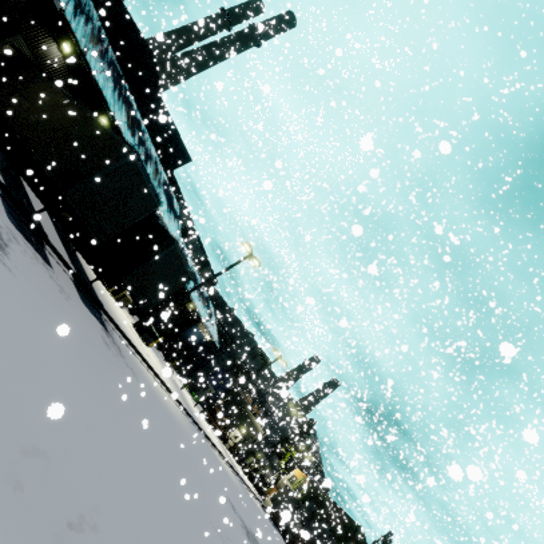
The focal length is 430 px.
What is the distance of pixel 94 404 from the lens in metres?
10.5

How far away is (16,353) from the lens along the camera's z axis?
773cm

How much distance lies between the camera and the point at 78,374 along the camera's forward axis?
10.7 metres

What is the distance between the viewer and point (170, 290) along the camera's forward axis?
20306 millimetres

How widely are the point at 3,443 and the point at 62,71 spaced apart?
2659cm

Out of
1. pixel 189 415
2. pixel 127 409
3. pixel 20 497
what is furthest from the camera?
pixel 189 415

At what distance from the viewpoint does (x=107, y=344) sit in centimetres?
1748

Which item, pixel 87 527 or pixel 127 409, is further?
pixel 127 409

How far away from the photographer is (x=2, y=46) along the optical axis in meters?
23.0

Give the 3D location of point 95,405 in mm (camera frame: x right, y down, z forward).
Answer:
(-4326, 3243, 10590)

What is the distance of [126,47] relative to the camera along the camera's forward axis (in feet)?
88.4

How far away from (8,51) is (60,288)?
7.58 m

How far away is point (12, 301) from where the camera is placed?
9.21 m

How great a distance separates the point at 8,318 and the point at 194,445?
1947cm

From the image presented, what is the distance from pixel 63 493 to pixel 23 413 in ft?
4.36

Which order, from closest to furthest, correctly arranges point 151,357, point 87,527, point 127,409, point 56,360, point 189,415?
1. point 87,527
2. point 56,360
3. point 127,409
4. point 151,357
5. point 189,415

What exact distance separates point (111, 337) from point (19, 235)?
7229 millimetres

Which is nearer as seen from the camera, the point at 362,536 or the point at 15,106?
the point at 15,106

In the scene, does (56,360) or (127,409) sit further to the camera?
(127,409)

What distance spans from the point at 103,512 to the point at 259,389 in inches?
2366

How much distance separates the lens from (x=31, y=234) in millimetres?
15702

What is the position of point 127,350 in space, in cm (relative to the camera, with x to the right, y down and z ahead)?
(-742, 399, 2206)

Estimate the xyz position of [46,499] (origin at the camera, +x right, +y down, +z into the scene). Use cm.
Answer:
(-298, 298, 576)
